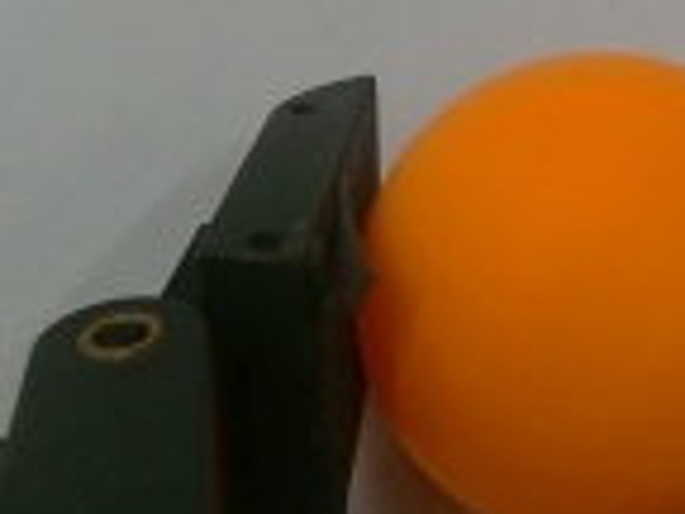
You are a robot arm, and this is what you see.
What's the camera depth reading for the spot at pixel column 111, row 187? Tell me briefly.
11.6cm.
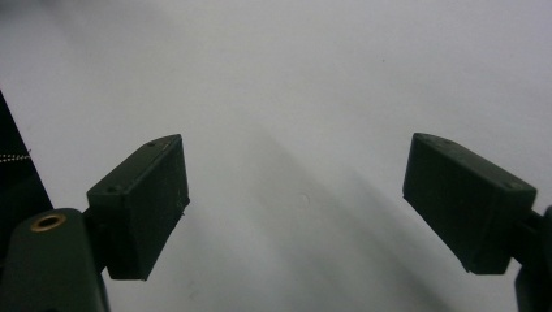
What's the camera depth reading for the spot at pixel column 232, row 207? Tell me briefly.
13.9cm.
